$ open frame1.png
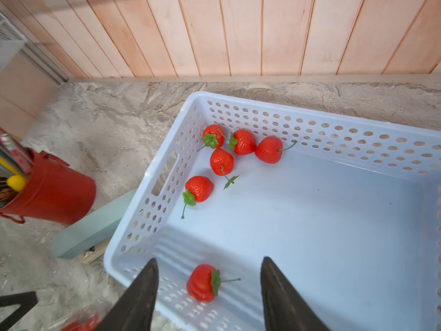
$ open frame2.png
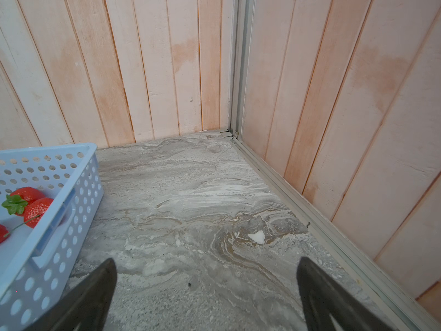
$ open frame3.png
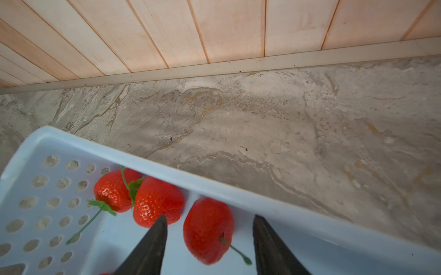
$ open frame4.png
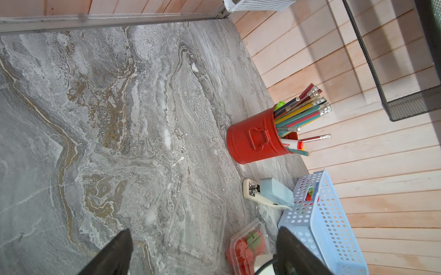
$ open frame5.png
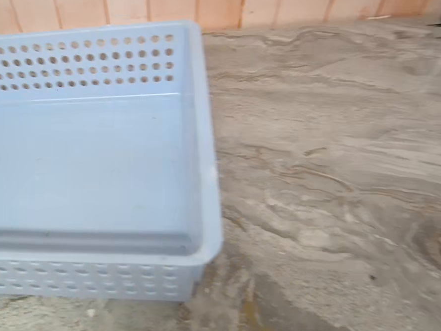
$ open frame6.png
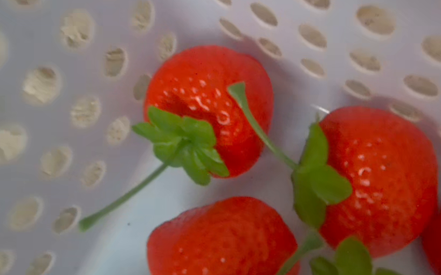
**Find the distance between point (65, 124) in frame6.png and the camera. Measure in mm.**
The depth is 100 mm.

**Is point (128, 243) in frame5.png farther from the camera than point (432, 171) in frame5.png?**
no

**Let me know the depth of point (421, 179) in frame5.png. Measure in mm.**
I'd estimate 363 mm.

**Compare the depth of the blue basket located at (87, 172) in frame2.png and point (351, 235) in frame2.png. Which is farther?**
It would be point (351, 235) in frame2.png.

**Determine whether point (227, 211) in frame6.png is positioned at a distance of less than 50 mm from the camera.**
no

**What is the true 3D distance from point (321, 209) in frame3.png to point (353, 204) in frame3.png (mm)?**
21 mm

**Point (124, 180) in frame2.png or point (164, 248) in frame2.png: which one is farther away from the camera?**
The more distant is point (124, 180) in frame2.png.

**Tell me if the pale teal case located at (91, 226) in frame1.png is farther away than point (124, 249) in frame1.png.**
yes

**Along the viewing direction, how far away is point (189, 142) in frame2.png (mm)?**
Depth: 462 mm.

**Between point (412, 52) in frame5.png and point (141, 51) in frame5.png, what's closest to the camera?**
Point (141, 51) in frame5.png is nearer the lens.

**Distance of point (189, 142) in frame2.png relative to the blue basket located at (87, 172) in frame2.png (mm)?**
That's roughly 257 mm.

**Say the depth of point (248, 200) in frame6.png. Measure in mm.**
97 mm from the camera.

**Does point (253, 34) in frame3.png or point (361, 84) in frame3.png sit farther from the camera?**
My answer is point (253, 34) in frame3.png.

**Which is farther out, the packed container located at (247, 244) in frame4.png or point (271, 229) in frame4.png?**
point (271, 229) in frame4.png

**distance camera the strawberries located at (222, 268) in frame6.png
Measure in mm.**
Roughly 85 mm.

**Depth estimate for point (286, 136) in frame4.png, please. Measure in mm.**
Roughly 396 mm.

